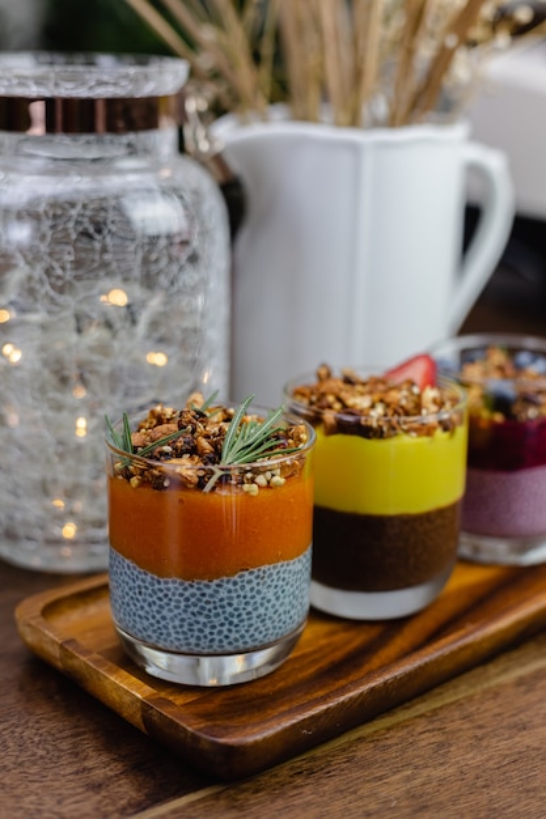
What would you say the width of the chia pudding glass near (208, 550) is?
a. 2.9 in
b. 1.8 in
a
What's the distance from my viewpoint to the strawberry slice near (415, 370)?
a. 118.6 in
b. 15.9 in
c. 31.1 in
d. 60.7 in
c
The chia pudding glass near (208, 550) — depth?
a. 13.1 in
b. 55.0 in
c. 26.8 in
c
